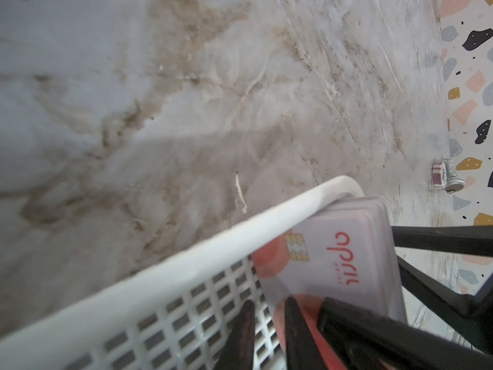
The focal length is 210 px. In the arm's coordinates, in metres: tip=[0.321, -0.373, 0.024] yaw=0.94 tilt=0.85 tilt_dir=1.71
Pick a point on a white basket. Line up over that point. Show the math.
White basket: pixel (159, 320)
Going straight down, the gripper lands at: (251, 305)
Error right in the image ≈ -0.043 m
Error up in the image ≈ 0.007 m (as if seen from straight overhead; perspective puts the point's pixel below the landing spot)
Image right, in the arm's axes = (cos(yaw), sin(yaw)) = (cos(0.94), sin(0.94)) = (0.590, 0.808)
Image up, in the arm's axes = (-sin(yaw), cos(yaw)) = (-0.808, 0.590)
Move = error right × image right + error up × image up = -0.043 × (0.590, 0.808) + 0.007 × (-0.808, 0.590) = (-0.031, -0.031) m
Target = tip + move = (0.321, -0.373) + (-0.031, -0.031) = (0.290, -0.404) m
Length of the move = √((-0.031)² + (-0.031)²) = 0.044 m
Already lined up (within 0.02 m)? 0.044 ≥ 0.02, so no
